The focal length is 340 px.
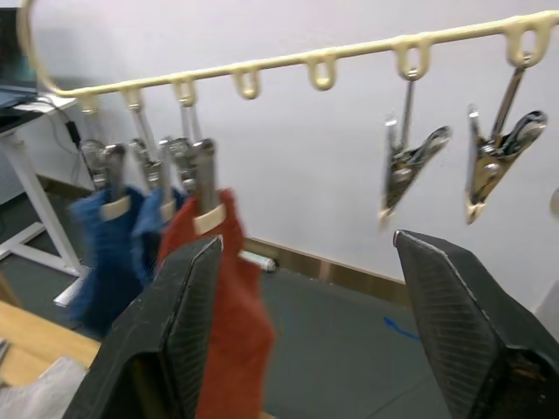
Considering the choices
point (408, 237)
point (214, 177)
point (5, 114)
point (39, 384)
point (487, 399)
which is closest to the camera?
point (487, 399)

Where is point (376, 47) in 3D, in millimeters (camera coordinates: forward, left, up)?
(154, -44, 73)

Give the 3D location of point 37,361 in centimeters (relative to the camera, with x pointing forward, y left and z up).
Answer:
(31.1, 22.4, -14.4)

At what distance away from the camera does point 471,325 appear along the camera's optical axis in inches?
2.60

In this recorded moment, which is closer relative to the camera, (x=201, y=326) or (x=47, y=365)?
(x=201, y=326)

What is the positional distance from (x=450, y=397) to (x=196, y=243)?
0.069m

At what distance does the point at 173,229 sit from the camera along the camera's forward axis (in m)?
0.185

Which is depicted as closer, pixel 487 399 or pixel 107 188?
pixel 487 399

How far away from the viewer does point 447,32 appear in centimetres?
14.3

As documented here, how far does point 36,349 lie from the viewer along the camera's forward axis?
0.322 metres

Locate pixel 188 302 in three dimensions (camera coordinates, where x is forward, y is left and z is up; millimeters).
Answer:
(71, 19, -20)

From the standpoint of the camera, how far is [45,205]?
1.084m

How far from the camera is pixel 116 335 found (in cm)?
6.3

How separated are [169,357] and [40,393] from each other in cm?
31.2

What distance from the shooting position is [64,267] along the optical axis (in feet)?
4.144

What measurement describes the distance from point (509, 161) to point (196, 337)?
17.3cm

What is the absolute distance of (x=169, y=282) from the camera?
2.87 inches

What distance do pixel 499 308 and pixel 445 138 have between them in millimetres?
139

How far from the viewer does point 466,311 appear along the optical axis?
6.7 centimetres

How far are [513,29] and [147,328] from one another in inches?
6.56

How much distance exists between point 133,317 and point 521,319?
0.240 ft

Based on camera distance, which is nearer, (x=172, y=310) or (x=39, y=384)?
(x=172, y=310)

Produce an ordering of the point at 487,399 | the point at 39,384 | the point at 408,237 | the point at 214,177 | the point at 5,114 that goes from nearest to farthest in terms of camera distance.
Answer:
the point at 487,399
the point at 408,237
the point at 214,177
the point at 39,384
the point at 5,114
